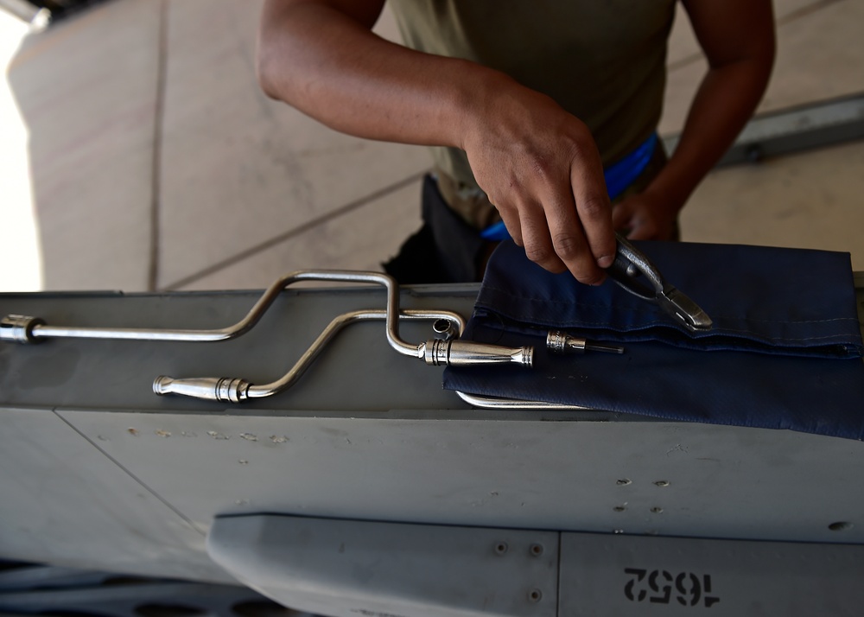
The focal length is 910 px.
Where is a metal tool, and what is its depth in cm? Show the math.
Position in the image: (657, 288)
Opposite edges: (615, 254), (709, 329)
Span in the image = sqrt((709 - 615)**2 + (329 - 254)**2) = 120 px
Actual span ~ 9.8 cm
Distance = focal length * actual span / span in the image = 910 * 9.8 / 120 = 74.3 cm
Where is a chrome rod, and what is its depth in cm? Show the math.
Position in the image: (293, 374)
Opposite edges: (155, 392), (459, 314)
Span in the image = sqrt((459 - 155)**2 + (392 - 314)**2) = 314 px
Actual span ~ 28.0 cm
Distance = focal length * actual span / span in the image = 910 * 28.0 / 314 = 81.1 cm
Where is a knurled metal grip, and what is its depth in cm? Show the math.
Position in the image: (474, 353)
Opposite edges: (425, 352), (533, 356)
Span in the image = sqrt((533 - 425)**2 + (356 - 352)**2) = 108 px
Actual span ~ 8.8 cm
Distance = focal length * actual span / span in the image = 910 * 8.8 / 108 = 74.1 cm
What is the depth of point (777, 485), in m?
0.78
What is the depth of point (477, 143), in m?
0.74
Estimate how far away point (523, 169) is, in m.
0.72
